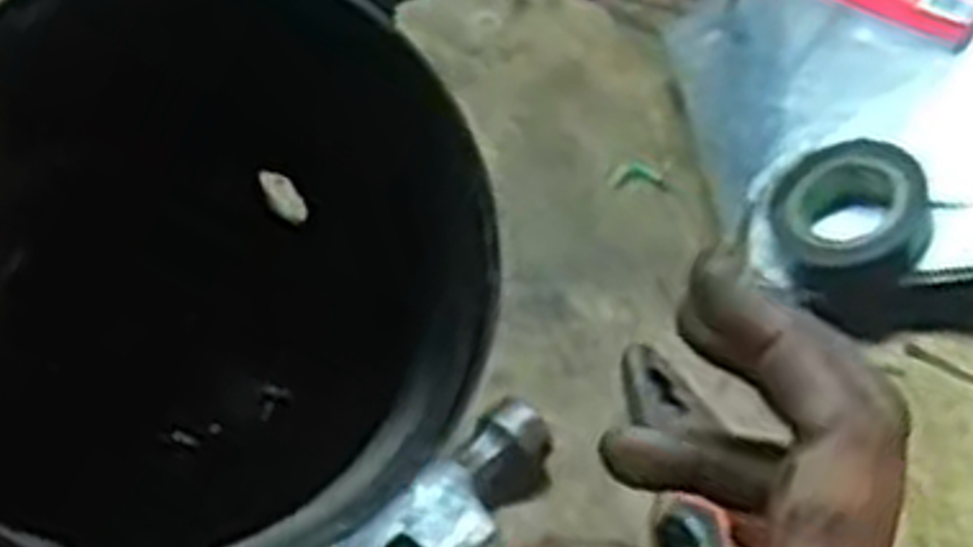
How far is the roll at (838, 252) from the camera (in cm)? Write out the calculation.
Opposite edges: (765, 217), (932, 217)
True size ≈ 6.2 cm
Size in the image = 932 - 765 = 167 px
Focal length ≈ 1720 px
Distance = focal length · true size / size in the image = 1720 · 6.2 / 167 = 63.9 cm
